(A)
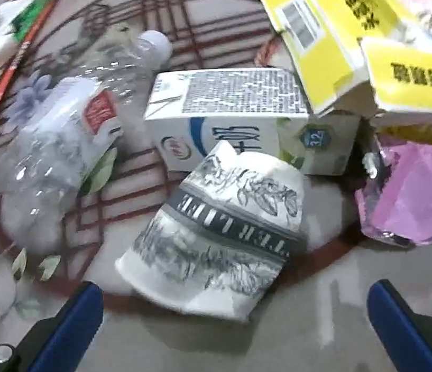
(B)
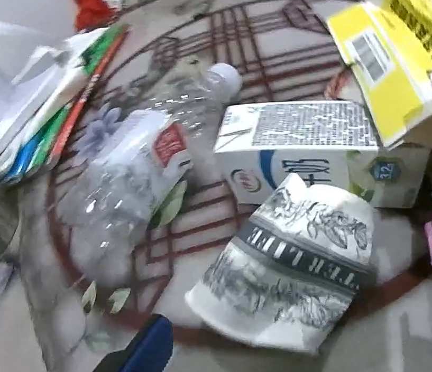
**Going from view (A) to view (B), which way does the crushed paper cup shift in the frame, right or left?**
right

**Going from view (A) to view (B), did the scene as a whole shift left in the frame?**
no

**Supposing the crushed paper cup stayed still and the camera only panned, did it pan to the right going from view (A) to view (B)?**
no

